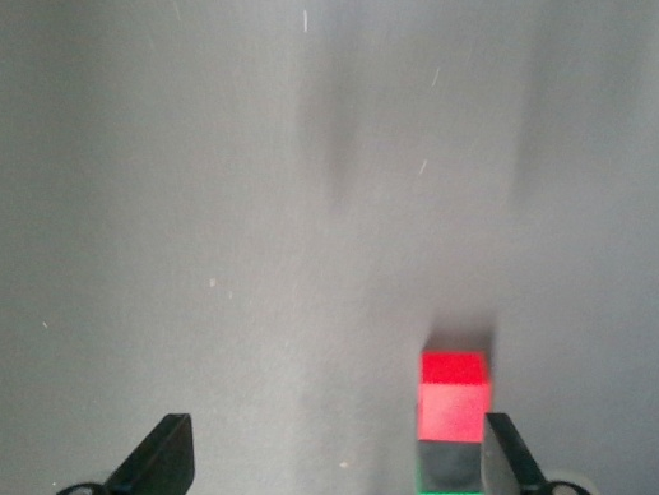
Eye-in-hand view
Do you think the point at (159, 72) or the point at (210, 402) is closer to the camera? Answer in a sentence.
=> The point at (159, 72) is nearer.
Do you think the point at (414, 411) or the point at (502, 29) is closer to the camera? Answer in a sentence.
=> The point at (502, 29) is nearer.
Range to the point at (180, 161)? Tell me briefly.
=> Approximately 268 millimeters.
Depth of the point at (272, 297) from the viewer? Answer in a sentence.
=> It's roughly 281 millimeters from the lens.
